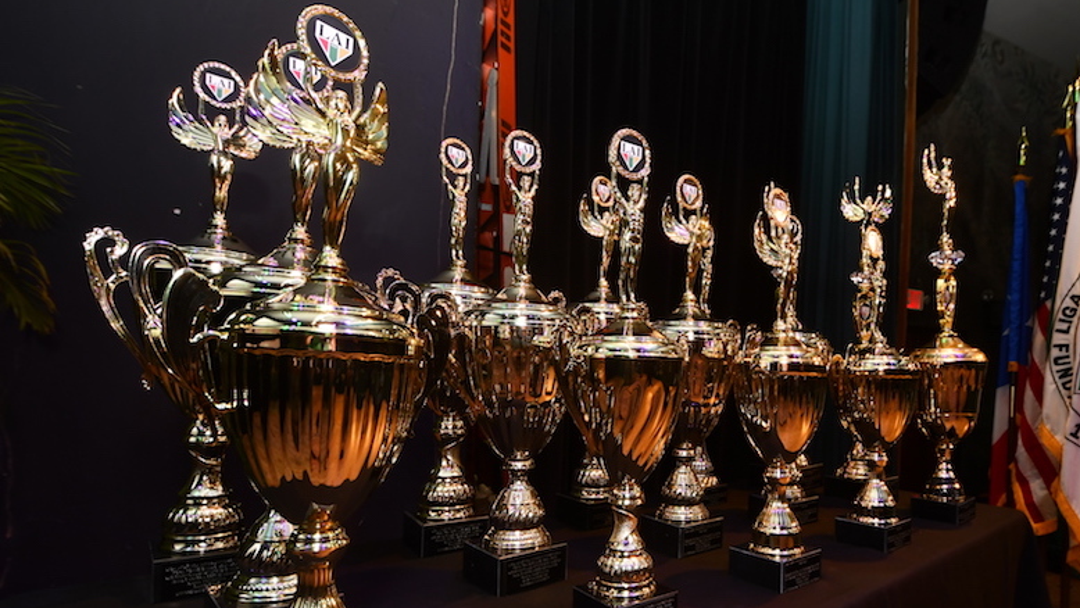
- the trophy lid at [324, 321] long side (inches): 7
- Euclidean the trophy lid at [324, 321]–the large gold trophy at [318, 428] (inches): 4
- the trophy lid at [324, 321] observed depth (inches): 25
- camera-to-american flag at [1032, 374] distance (inches): 86
